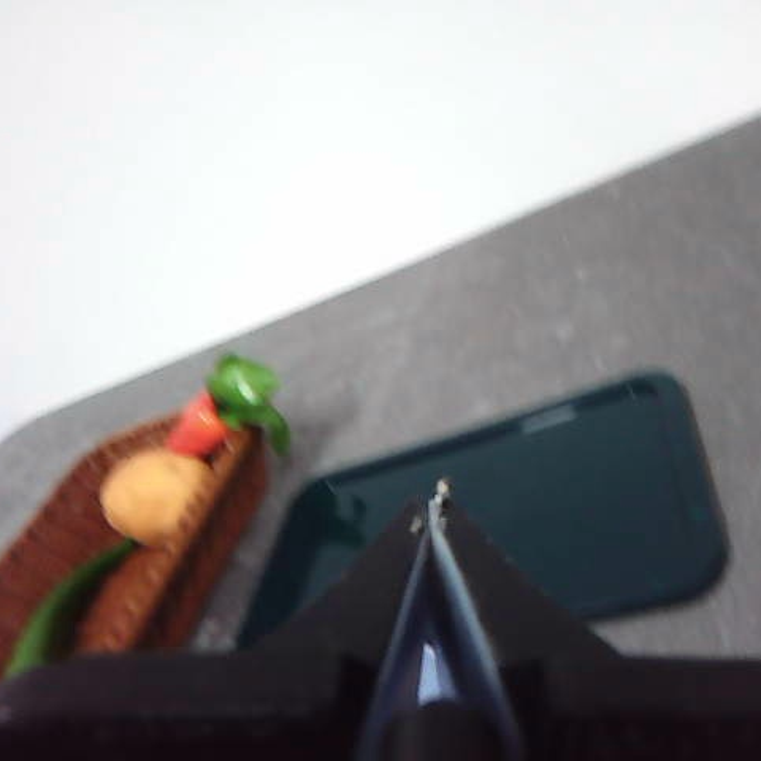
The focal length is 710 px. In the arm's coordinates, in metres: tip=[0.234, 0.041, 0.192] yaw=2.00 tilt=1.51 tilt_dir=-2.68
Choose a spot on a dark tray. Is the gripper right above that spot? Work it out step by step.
Dark tray: at (592, 493)
Where the gripper would land: below the picture
Gap right in the picture ~ 0.023 m
Gap up in the picture ~ 0.212 m
Picture right, in the arm's axes = (cos(yaw), sin(yaw)) = (cos(2.00), sin(2.00)) = (-0.416, 0.909)
Picture up, in the arm's axes = (-sin(yaw), cos(yaw)) = (-0.909, -0.416)
Move = gap right * picture right + gap up * picture up = 0.023 * (-0.416, 0.909) + 0.212 * (-0.909, -0.416) = (-0.202, -0.067) m
New position = tip + move = (0.234, 0.041) + (-0.202, -0.067) = (0.032, -0.026) m
Length of the move = sqrt((-0.202)**2 + (-0.067)**2) = 0.213 m
Lined up (within 0.02 m)? 0.213 >= 0.02, so no
